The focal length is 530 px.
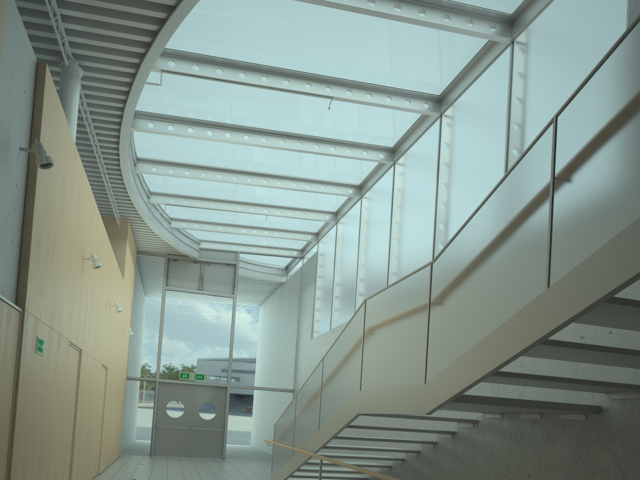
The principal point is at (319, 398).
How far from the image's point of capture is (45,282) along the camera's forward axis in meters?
4.92

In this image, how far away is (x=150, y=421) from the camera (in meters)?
14.8

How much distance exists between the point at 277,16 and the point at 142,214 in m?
6.23

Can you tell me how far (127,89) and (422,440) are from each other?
601 centimetres

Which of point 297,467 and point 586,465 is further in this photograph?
point 297,467

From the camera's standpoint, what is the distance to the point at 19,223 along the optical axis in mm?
4223

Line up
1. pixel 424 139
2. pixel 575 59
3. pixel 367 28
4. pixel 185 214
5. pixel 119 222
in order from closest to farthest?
pixel 575 59, pixel 367 28, pixel 424 139, pixel 119 222, pixel 185 214

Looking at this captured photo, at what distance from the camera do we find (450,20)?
6.00 meters

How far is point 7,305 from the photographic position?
155 inches

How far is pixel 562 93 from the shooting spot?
17.4 ft

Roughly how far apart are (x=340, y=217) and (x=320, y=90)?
16.8 ft

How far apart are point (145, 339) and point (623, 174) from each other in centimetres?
1381

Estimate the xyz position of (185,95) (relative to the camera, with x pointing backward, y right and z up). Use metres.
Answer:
(-7.76, -1.97, 4.43)

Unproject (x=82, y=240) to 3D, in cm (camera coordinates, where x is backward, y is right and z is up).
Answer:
(-658, -294, 197)

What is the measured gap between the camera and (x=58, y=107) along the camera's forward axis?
4.89 metres

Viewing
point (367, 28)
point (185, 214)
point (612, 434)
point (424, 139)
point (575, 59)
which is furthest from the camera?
point (185, 214)

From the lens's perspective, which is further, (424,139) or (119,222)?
(119,222)

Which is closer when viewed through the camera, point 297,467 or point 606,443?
point 606,443

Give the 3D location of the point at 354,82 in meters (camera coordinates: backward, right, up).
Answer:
(-7.40, 0.48, 4.41)

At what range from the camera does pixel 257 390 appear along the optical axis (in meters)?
15.6

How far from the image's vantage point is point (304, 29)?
6.34 meters

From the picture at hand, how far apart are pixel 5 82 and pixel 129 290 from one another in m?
9.90

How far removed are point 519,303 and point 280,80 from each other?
18.9 feet
